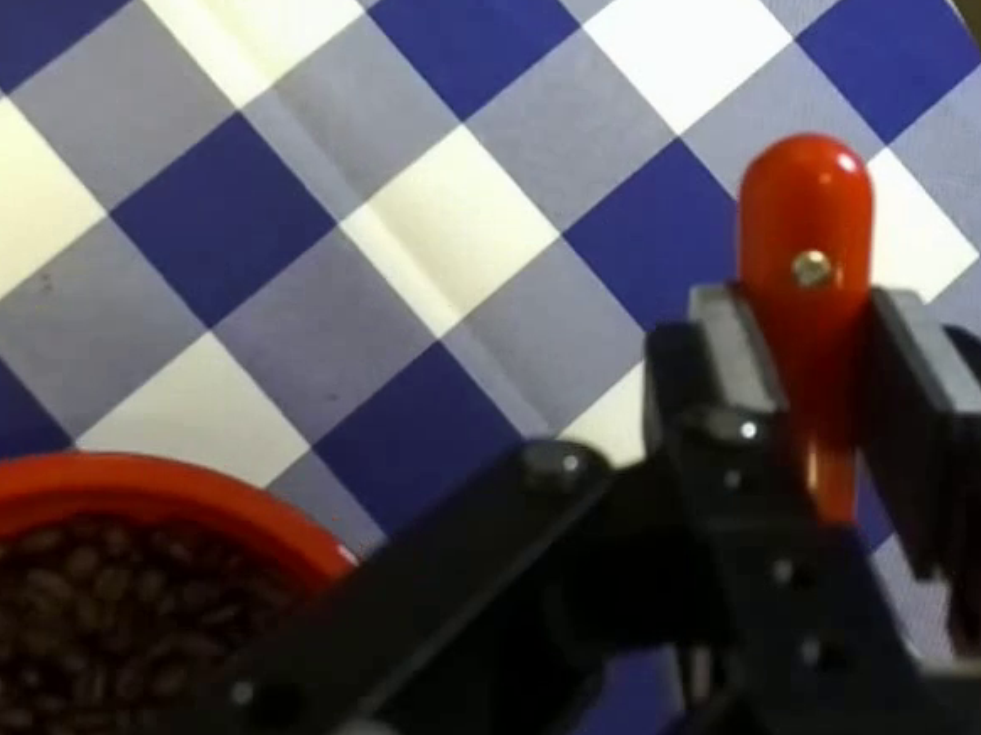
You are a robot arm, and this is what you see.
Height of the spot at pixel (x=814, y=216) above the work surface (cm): 18.1
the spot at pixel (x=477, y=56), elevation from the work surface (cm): 0.0
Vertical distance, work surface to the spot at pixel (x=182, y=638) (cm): 2.1
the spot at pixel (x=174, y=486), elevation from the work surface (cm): 5.0
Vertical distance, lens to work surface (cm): 33.4
